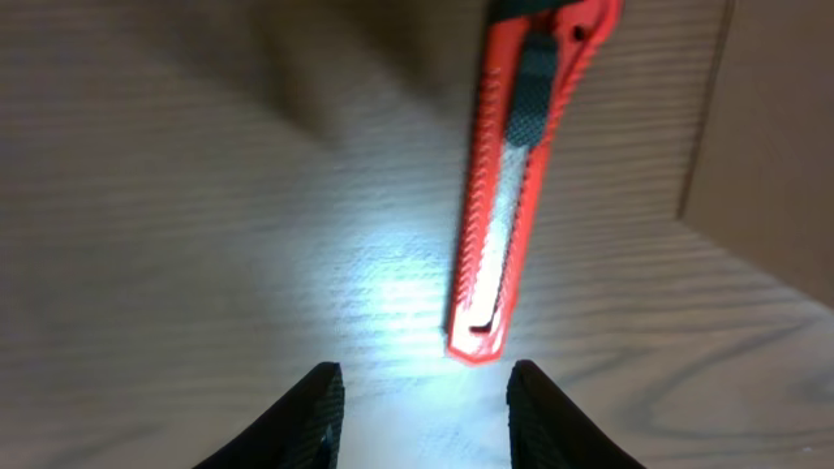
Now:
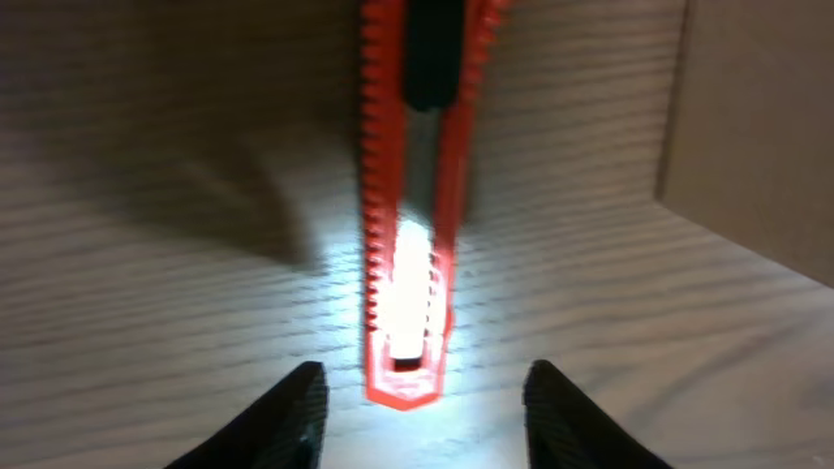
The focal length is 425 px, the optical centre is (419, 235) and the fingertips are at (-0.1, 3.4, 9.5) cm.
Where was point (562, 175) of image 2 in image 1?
[605, 196]
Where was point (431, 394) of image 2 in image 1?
[493, 354]
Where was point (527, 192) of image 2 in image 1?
[578, 207]
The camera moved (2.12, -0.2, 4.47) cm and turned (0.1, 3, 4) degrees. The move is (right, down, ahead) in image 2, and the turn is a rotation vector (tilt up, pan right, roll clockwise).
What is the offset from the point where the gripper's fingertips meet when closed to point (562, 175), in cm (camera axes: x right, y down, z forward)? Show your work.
Match in image 1: (605, 196)
Lens distortion: small, but the shift is too small to rely on once the turn is undone
Estimated depth ≈ 12.0 cm
Right of the camera = (x - centre x) · depth / focal length = (562 - 419) · 12.0 / 425 = 4.0 cm
Down from the camera = (y - centre y) · depth / focal length = (175 - 235) · 12.0 / 425 = -1.7 cm
Offset = (right, down, depth) - fingertips = (4.0, -1.7, 12.0) - (-0.1, 3.4, 9.5) = (4.1, -5.1, 2.5) cm
Between the fingers? no
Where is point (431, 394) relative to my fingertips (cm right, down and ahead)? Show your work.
Match in image 1: (493, 354)
Lens distortion: small
Without the rotation = (493, 354) rotated by (-0.1, -3, -4) degrees = (478, 349)
Disparity in x = 478 - 431 = 47 px
Pixels from centre = 478 - 419 = 59 px
Depth = (focal length · move right - pixels from centre · move ahead) / disparity = (425 · 2.12 - 59 · 4.47) / 47 = (901 - 263.73) / 47 = 637.27 / 47 = 13.6 cm
Right of the camera = (x - centre x) · depth / focal length = (431 - 419) · 13.6 / 425 = 0.4 cm
Down from the camera = (y - centre y) · depth / focal length = (394 - 235) · 13.6 / 425 = 5.1 cm
Offset = (right, down, depth) - fingertips = (0.4, 5.1, 13.6) - (-0.1, 3.4, 9.5) = (0.5, 1.7, 4.1) cm
Between the fingers? no
